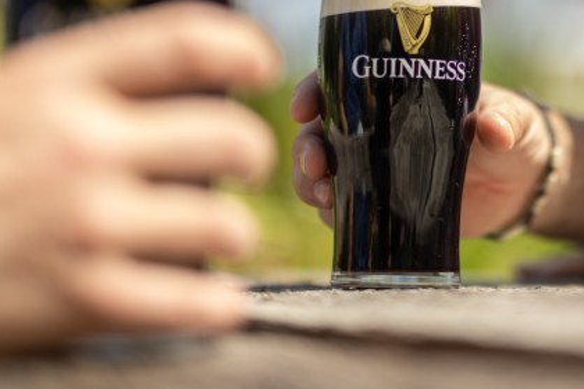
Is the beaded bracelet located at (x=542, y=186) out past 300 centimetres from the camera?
no
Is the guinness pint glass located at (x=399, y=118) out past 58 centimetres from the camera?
yes
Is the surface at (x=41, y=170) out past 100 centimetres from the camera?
no
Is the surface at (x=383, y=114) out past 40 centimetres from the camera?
yes
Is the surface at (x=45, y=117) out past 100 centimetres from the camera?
no
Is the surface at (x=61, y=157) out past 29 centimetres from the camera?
yes
